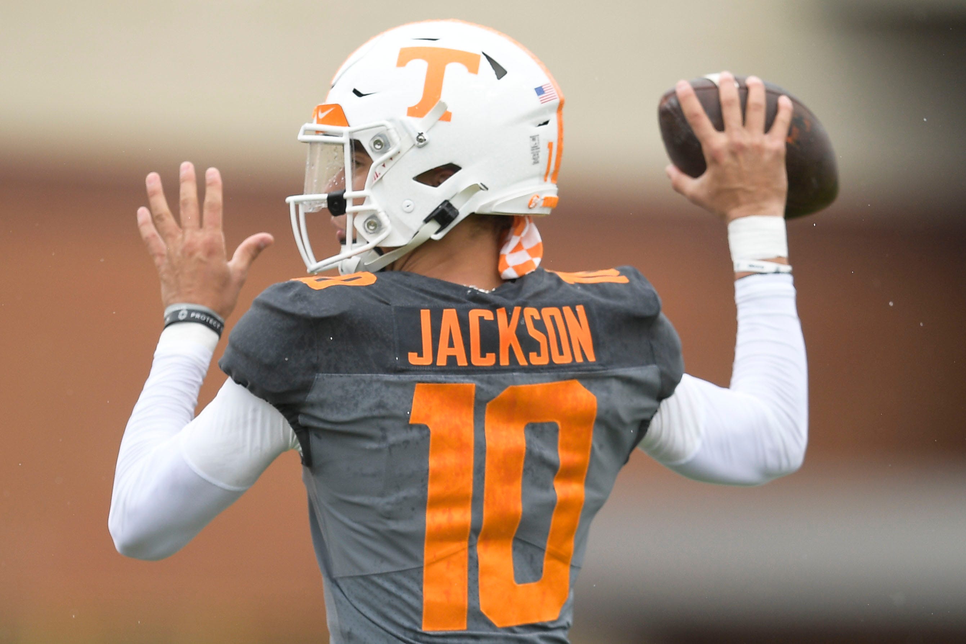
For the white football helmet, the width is 0.7 feet.
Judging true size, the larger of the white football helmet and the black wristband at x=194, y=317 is the white football helmet.
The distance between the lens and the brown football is 5.5 feet.
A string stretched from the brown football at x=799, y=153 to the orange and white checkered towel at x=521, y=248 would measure 1.2 feet.
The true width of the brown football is 0.5 feet.
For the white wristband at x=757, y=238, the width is 0.2 feet.
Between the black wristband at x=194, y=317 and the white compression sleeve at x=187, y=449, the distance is 0.8 feet.
